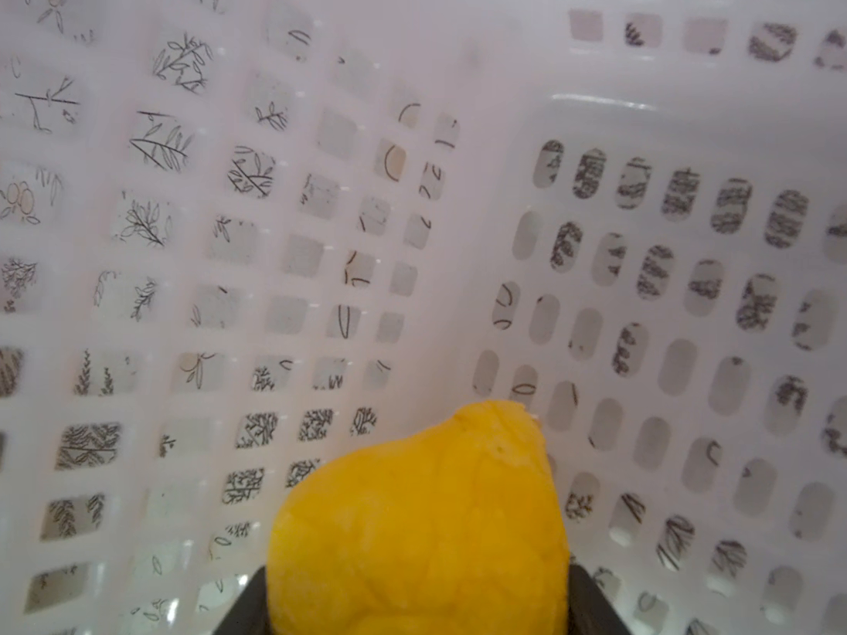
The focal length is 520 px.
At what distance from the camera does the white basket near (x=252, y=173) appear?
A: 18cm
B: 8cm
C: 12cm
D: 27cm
B

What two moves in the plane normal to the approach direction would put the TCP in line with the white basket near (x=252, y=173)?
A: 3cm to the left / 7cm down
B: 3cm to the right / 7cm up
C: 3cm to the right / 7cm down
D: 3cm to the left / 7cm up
D

